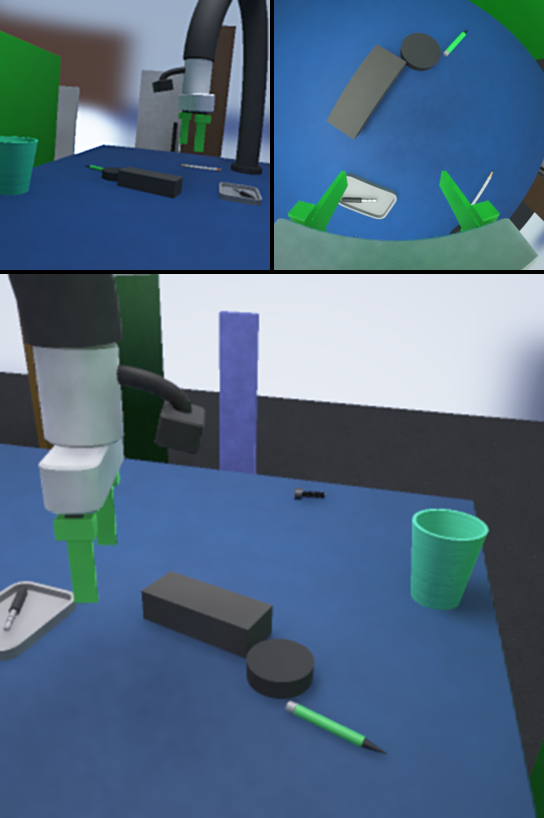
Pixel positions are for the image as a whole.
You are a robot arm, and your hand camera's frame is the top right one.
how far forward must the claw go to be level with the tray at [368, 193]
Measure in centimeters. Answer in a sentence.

The approach depth from the fingertips to the tray at [368, 193] is about 8 cm.

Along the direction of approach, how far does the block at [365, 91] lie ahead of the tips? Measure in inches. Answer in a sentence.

Only counting the approach direction, the block at [365, 91] is forward of the fingertip plane by 2 in.

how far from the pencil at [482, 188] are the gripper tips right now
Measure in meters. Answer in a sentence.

The gap between the jaw tips and the pencil at [482, 188] is about 0.24 m.

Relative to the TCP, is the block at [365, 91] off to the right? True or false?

false

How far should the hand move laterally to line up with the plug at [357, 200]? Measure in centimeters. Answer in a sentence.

For the fingers to line up with the plug at [357, 200], the hand should shift 7 cm left.

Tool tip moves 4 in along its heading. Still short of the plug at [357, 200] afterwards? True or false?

false

